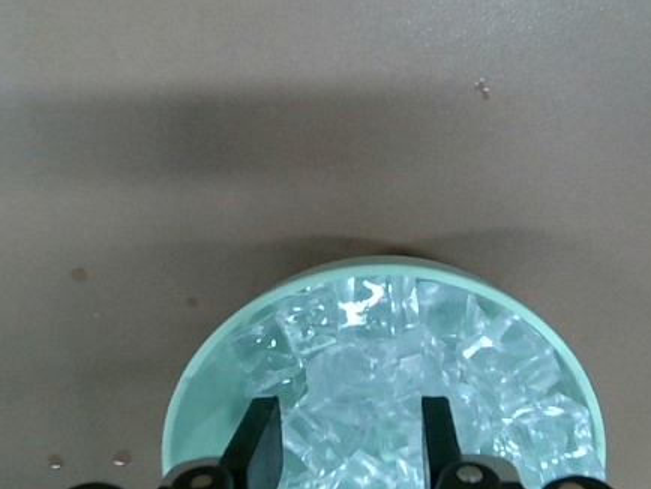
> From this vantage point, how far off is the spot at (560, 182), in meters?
Close to 0.20 m.
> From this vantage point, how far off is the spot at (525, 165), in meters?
Close to 0.20 m.
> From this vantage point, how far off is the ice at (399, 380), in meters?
Close to 0.19 m.
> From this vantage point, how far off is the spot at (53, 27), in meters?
Close to 0.20 m.
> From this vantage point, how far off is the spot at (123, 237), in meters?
Close to 0.22 m.
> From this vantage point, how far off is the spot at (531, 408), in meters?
Close to 0.18 m.
